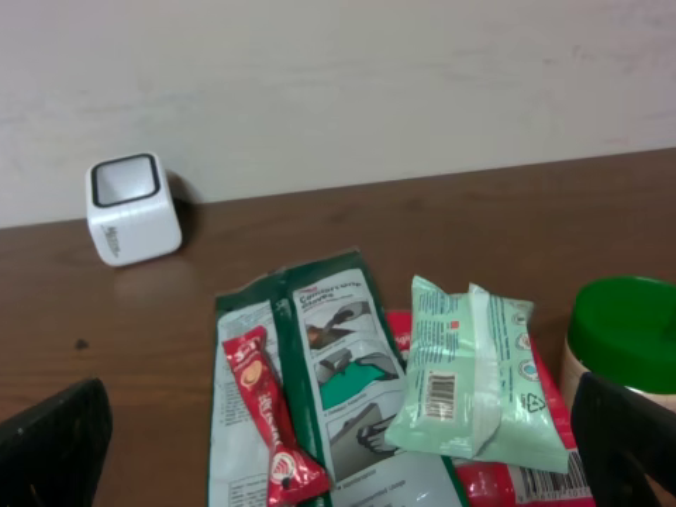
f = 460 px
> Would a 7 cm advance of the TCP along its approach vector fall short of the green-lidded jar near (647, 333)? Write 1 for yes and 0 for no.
1
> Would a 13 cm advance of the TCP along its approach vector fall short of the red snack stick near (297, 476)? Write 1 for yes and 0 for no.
0
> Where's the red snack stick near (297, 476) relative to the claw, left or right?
Left
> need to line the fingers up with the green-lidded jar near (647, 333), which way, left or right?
Right
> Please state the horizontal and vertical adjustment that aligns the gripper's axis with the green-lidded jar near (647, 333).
15.1 cm to the right and 5.6 cm down
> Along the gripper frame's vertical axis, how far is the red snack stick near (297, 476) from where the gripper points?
12.8 cm down
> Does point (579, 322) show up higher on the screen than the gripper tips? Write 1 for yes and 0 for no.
1
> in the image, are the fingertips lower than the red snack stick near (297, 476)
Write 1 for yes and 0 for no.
0
